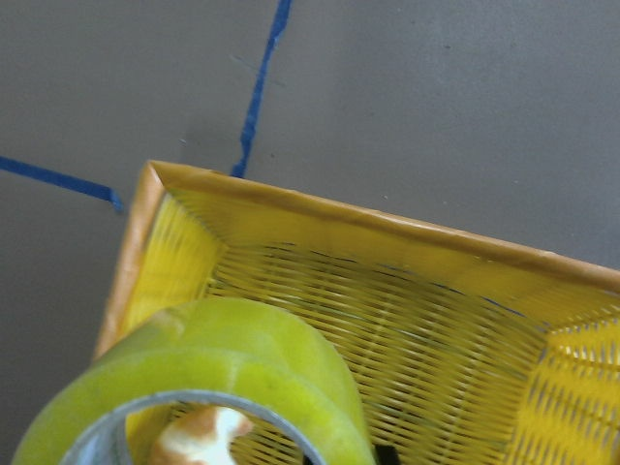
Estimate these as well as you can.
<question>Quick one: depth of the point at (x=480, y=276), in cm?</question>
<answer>28.5 centimetres</answer>
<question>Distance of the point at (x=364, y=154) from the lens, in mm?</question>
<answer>332 millimetres</answer>
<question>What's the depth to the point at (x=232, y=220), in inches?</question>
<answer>11.4 inches</answer>
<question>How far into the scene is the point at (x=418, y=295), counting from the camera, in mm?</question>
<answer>312 millimetres</answer>
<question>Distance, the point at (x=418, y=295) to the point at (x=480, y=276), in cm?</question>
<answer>4.6 centimetres</answer>
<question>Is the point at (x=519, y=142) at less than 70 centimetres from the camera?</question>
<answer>Yes</answer>
